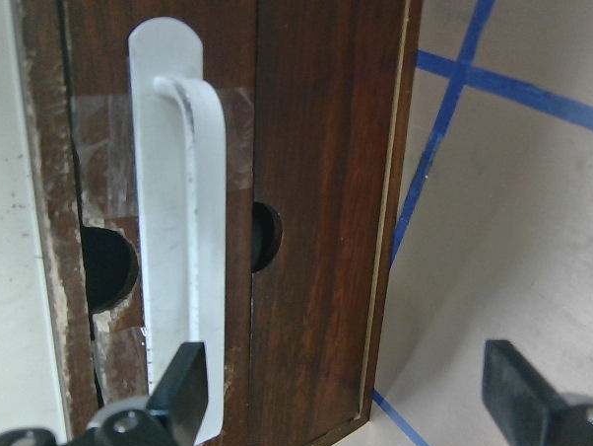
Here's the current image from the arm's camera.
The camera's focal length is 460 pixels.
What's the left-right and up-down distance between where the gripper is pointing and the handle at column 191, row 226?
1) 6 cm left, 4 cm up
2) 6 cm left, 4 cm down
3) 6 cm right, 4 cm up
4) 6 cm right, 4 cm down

1)

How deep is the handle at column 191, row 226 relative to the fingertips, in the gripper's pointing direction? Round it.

2 cm

